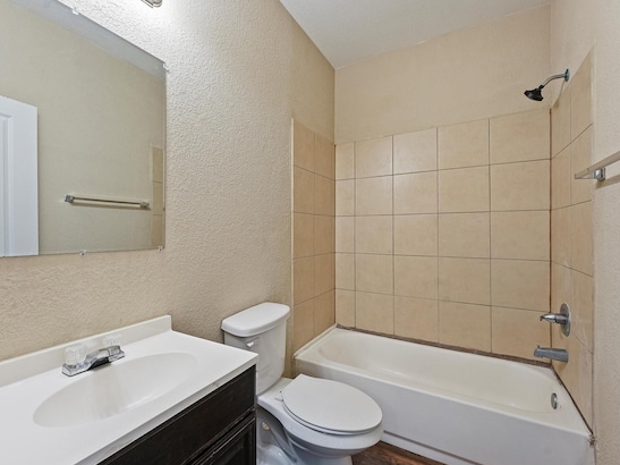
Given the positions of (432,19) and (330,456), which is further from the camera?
(432,19)

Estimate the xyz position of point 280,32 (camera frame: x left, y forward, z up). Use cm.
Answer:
(18, 181, 121)

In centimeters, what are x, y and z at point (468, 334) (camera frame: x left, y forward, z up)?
(-105, 203, -68)

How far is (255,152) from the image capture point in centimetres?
160

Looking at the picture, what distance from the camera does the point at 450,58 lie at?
2.10m

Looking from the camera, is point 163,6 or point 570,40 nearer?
point 163,6

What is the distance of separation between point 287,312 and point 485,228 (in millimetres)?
1413

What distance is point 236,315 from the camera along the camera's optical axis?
1.38 metres

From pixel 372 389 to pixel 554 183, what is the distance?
157 cm

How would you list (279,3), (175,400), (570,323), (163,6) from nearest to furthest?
(175,400) → (163,6) → (570,323) → (279,3)

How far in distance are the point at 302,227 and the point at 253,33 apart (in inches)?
44.4

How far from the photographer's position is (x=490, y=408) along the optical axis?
142cm

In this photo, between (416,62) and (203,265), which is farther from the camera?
(416,62)

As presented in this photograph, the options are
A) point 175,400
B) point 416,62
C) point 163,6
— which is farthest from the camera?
point 416,62

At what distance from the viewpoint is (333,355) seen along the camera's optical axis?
216 cm

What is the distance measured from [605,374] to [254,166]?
1692 millimetres

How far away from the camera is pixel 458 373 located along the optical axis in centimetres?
197

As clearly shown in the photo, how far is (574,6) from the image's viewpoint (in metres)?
1.43

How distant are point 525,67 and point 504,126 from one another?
0.36 metres

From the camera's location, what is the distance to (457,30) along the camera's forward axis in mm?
2065

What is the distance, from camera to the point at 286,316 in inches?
57.9

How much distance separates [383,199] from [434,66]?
0.98 m

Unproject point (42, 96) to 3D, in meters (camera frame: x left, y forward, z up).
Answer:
(0.75, 0.80, 0.38)
